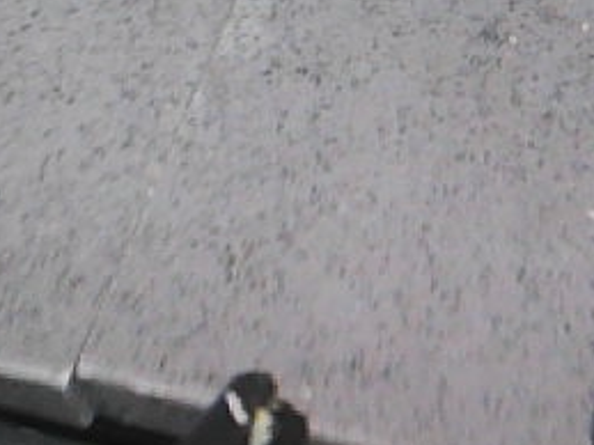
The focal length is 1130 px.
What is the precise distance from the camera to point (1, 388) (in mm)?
322

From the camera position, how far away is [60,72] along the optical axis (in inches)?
14.07

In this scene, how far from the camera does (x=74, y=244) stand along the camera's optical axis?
0.332 m

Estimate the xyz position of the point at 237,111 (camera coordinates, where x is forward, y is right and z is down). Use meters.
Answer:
(0.351, -0.018, -0.034)

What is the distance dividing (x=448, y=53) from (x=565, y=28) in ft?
0.136

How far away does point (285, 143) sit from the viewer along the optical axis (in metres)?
0.346

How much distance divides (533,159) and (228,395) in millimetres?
254

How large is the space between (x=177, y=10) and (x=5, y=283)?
102 mm

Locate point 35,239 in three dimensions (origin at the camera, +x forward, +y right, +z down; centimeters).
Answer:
(33.3, -7.3, 0.4)

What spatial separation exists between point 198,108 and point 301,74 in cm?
3.4

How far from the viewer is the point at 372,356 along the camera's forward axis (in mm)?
316

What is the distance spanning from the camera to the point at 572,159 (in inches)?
13.54

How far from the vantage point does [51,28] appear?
0.364 meters

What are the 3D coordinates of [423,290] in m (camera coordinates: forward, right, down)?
(0.325, 0.036, 0.020)

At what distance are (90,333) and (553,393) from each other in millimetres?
128

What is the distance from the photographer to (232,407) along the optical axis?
10.6 cm

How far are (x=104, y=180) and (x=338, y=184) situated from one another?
6.9 cm

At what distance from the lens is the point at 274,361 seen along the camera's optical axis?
12.46 inches
